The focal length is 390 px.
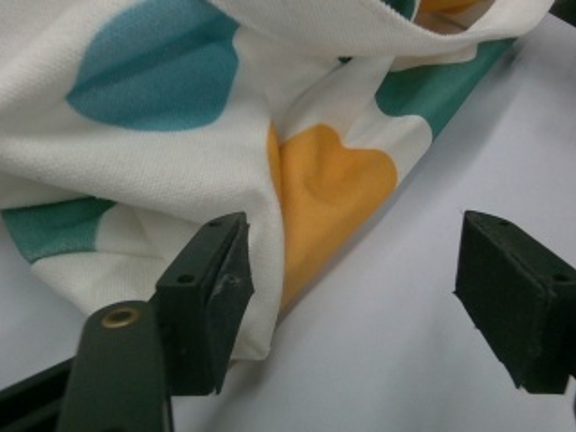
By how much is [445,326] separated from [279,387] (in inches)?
2.79

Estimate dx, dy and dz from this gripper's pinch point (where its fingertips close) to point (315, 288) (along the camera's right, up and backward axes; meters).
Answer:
(-0.007, -0.021, -0.040)

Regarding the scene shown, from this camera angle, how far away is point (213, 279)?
72mm

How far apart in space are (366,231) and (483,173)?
3.33 inches

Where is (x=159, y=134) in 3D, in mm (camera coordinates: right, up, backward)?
(-38, 24, -119)

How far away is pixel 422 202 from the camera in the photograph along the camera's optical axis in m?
0.19

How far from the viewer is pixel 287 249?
5.23 inches

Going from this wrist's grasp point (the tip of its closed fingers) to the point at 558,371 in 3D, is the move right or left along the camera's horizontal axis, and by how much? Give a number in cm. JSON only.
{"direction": "right", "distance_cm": 3.2}

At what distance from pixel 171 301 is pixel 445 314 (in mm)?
125

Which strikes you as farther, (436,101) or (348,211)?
(436,101)

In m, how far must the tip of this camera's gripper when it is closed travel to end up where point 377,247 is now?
0.06

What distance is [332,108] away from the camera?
0.16 m

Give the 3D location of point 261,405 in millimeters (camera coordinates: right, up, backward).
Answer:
(-8, -62, -128)

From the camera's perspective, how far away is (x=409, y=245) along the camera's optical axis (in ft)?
0.56

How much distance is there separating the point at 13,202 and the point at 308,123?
0.338 feet

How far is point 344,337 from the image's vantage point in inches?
5.67

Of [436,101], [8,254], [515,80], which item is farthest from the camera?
[515,80]

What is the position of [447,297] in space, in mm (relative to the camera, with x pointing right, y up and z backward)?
(67, -35, -160)

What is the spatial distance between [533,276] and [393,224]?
0.11 metres

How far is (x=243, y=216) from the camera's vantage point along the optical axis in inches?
3.83

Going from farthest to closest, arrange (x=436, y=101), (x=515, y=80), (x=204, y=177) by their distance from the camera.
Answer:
(x=515, y=80)
(x=436, y=101)
(x=204, y=177)

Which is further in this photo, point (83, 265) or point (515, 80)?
point (515, 80)

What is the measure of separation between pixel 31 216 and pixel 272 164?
7.8 cm

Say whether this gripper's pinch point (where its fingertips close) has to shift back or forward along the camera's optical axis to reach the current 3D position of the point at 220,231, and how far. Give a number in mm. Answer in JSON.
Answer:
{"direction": "back", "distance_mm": 26}

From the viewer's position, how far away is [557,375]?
6.9cm

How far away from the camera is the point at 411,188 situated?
19.0 centimetres

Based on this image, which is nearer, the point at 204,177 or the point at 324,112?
the point at 204,177
